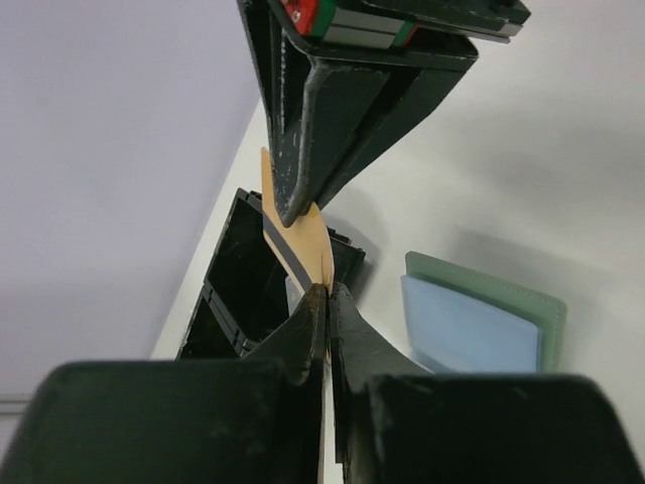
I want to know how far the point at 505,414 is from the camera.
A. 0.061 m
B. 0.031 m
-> B
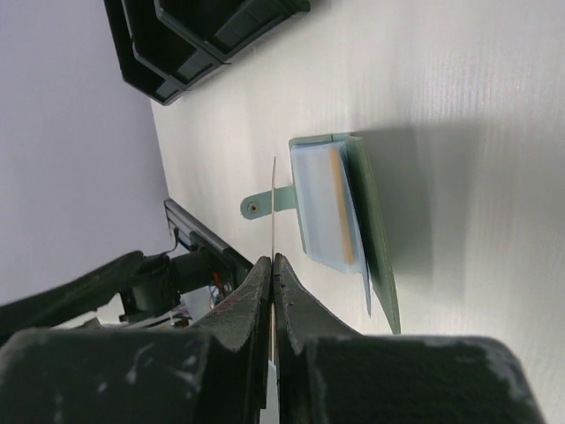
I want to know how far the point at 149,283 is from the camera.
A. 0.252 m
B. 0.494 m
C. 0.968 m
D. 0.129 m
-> B
